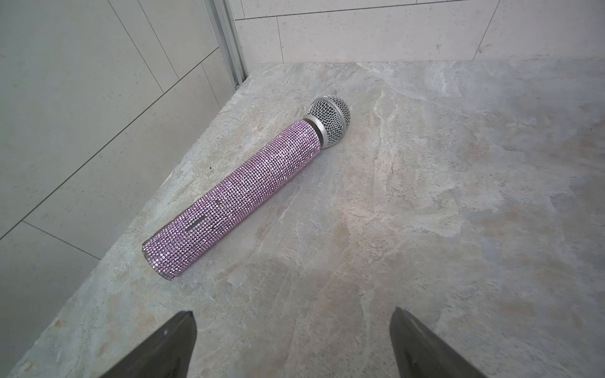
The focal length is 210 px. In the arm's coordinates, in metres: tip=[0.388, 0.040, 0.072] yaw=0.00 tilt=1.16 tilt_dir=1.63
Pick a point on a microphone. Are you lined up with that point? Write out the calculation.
Microphone: at (186, 238)
Spot straight below the gripper: (306, 340)
Offset right in the picture ≈ -0.092 m
Offset up in the picture ≈ 0.063 m
Picture right, in the arm's axes = (cos(yaw), sin(yaw)) = (cos(0.00), sin(0.00)) = (1.000, 0.000)
Picture up, in the arm's axes = (-sin(yaw), cos(yaw)) = (0.000, 1.000)
Move = offset right × picture right + offset up × picture up = -0.092 × (1.000, 0.000) + 0.063 × (0.000, 1.000) = (-0.092, 0.063) m
Goal = tip + move = (0.388, 0.040) + (-0.092, 0.063) = (0.296, 0.103) m
Distance to move = √((-0.092)² + 0.063²) = 0.112 m
Lined up (within 0.02 m)? 0.112 ≥ 0.02, so no
